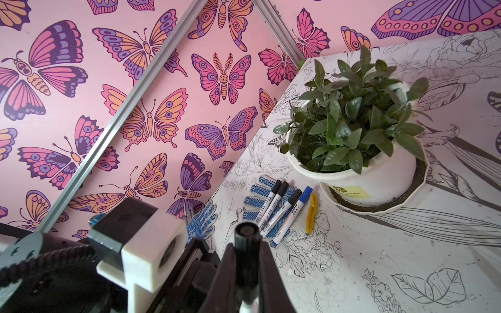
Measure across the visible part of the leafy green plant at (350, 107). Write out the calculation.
Physical size: about 13.8 cm
Opposite edges: (347, 169), (353, 64)
Apparent size = sqrt((353 - 347)^2 + (169 - 64)^2) = 105 px
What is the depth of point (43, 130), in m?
0.496
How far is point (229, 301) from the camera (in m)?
0.060
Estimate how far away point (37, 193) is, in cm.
53.2
